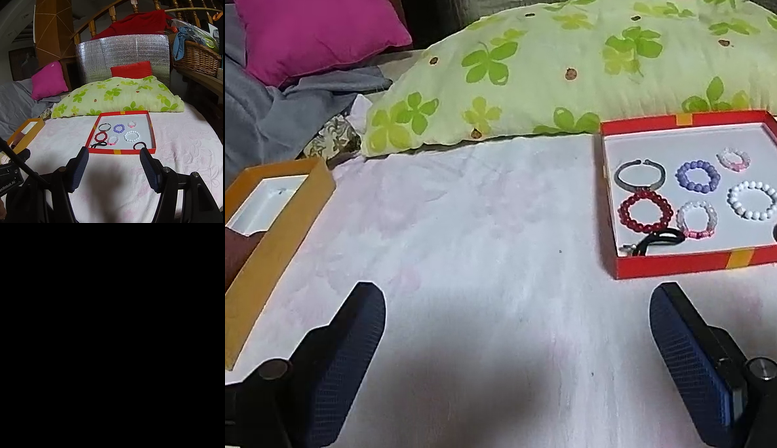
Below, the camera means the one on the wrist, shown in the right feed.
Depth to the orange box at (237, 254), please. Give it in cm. Maybe 46.9cm.
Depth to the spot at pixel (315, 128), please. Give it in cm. Maybe 69.0cm.
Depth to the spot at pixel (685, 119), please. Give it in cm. Maybe 53.1cm.
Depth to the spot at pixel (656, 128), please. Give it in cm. Maybe 54.6cm.
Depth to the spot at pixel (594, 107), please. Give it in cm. Maybe 56.9cm.
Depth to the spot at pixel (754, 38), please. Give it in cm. Maybe 51.8cm.
